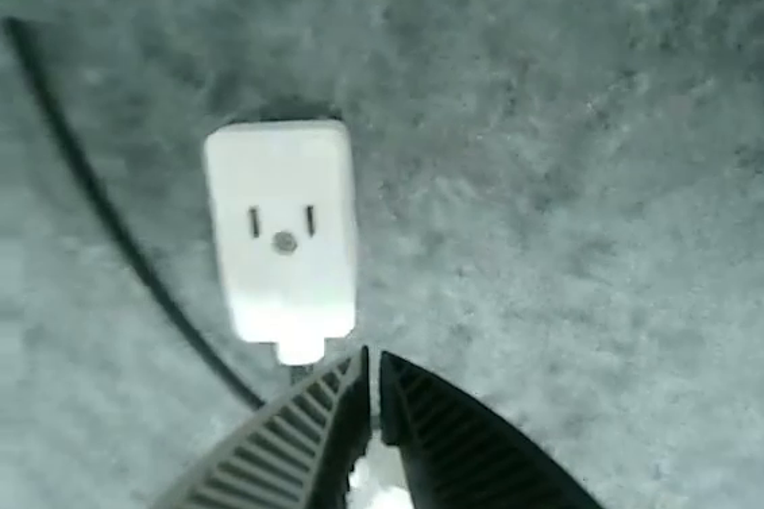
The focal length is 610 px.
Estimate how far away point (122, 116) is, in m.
0.137
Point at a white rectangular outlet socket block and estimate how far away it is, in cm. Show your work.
Location: (280, 177)
Endpoints: (216, 248), (355, 238)
Apparent size = sqrt((355 - 216)^2 + (248 - 238)^2) = 139 px
Real size: about 3.2 cm
Depth = focal length * real size / apparent size = 610 * 3.2 / 139 = 14.0 cm
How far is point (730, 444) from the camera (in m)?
0.196
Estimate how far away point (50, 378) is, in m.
0.167
